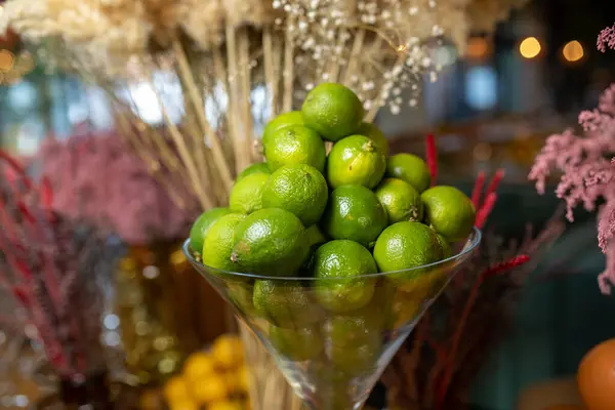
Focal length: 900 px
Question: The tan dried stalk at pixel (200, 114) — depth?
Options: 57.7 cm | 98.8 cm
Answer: 98.8 cm

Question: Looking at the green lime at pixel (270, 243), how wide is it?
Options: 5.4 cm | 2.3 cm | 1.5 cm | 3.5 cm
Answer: 5.4 cm

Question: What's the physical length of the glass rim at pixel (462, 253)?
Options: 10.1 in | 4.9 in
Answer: 10.1 in

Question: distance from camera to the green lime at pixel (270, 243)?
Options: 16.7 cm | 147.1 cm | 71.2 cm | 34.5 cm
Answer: 71.2 cm

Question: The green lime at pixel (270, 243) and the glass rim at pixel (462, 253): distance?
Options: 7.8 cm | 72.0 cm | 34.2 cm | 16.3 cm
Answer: 16.3 cm

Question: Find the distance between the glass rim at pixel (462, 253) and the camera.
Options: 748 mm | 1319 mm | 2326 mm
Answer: 748 mm

